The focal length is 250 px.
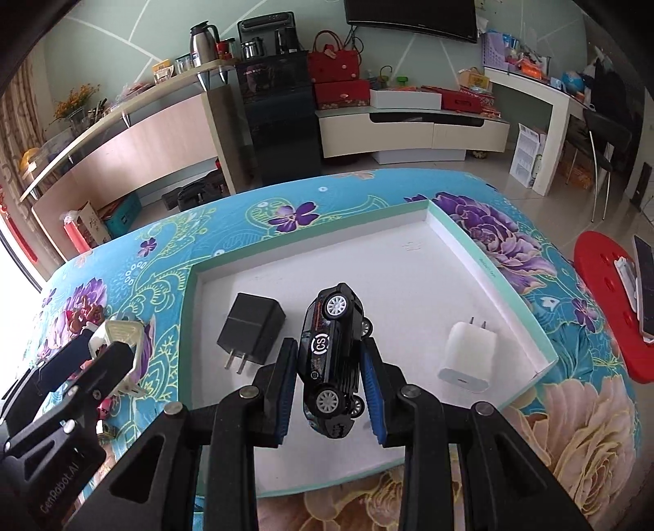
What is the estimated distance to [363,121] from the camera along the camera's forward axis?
107.4 centimetres

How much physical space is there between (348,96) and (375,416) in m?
1.474

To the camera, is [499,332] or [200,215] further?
[200,215]

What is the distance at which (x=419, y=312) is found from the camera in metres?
0.214

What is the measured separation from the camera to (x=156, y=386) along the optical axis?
190 mm

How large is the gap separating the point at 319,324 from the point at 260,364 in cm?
11.0

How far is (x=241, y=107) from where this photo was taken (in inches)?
44.47

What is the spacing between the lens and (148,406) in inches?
6.91

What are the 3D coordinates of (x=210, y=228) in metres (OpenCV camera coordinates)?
(-0.169, -0.078, 0.334)

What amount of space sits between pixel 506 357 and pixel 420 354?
0.082 meters

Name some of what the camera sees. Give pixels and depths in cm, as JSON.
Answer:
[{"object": "white charger", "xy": [468, 355], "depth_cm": 15.3}, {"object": "shallow white tray", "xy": [491, 282], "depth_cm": 20.7}, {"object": "black toy car", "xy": [333, 360], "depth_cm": 10.4}, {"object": "black charger", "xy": [251, 331], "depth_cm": 19.0}]

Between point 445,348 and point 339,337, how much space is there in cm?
12.5

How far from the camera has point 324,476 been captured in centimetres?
13.6

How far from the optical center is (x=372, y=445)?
0.484ft

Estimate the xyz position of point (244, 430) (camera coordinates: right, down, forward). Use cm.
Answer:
(-2.4, 4.4, 6.1)

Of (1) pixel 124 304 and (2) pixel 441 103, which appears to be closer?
(1) pixel 124 304

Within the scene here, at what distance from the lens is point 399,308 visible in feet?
0.719
